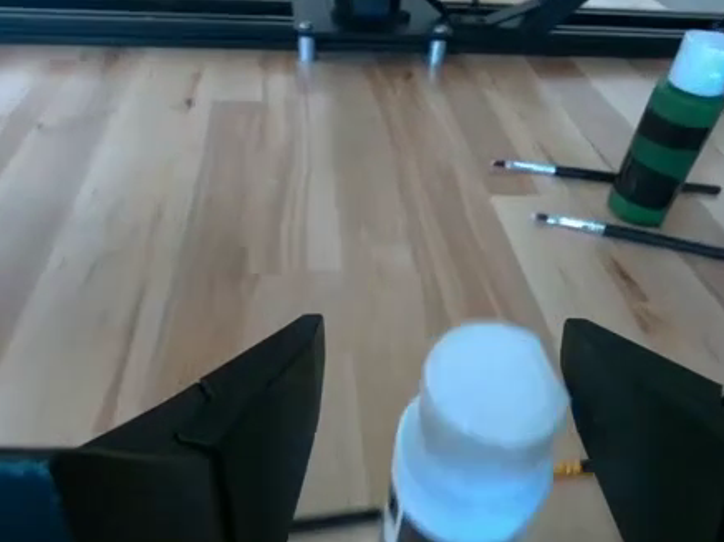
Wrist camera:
To reach the small white-capped paint bottle at (484, 416), the green bottle at (686, 103) would have to move horizontally in the image, toward the left.
the depth move for the green bottle at (686, 103) to reach the small white-capped paint bottle at (484, 416), relative to the camera, is closer
The way the green bottle at (686, 103) must go, vertically in the frame, to land at the small white-capped paint bottle at (484, 416) is down.
